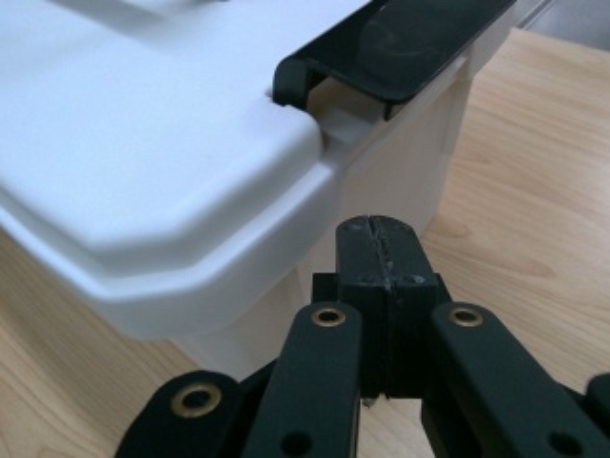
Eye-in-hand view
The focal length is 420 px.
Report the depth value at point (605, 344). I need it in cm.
~19.0 cm.
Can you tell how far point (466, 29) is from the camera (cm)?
~12.1 cm.
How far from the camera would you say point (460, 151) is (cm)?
~28.3 cm.
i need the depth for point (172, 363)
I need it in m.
~0.215 m.
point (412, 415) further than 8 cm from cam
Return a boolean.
True
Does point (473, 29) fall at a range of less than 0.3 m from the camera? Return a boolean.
True
